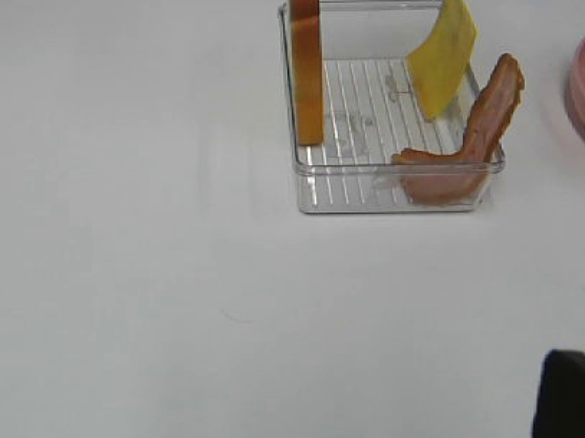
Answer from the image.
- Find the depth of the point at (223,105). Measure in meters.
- about 0.549 m
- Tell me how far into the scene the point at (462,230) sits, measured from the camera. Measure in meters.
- about 0.478 m
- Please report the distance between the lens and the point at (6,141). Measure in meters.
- about 0.508 m
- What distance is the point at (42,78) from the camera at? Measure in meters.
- about 0.557 m
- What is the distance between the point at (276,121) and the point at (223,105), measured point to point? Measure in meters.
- about 0.045 m
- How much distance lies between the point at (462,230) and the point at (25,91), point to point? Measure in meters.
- about 0.345 m
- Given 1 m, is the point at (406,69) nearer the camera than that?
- yes
